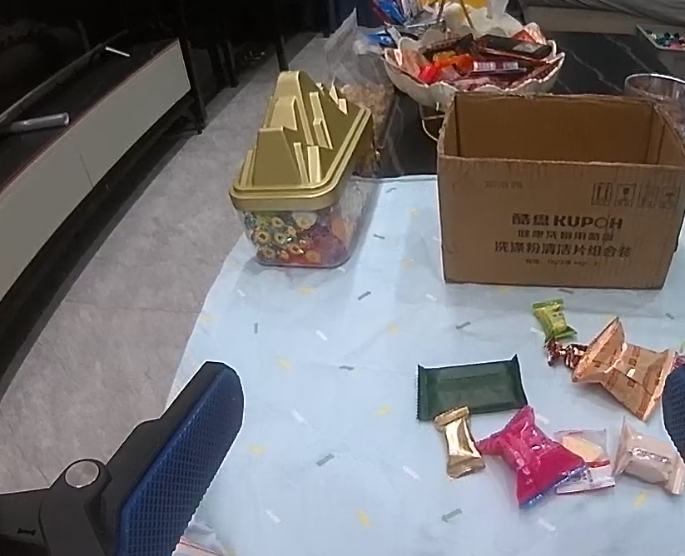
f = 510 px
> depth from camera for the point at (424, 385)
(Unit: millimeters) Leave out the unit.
427
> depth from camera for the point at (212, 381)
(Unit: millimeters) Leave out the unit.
106
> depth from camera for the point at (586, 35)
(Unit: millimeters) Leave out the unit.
1054
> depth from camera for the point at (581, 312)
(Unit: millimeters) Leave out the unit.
454
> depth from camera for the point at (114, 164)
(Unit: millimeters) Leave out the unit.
1453
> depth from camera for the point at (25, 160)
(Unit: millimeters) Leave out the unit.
1118
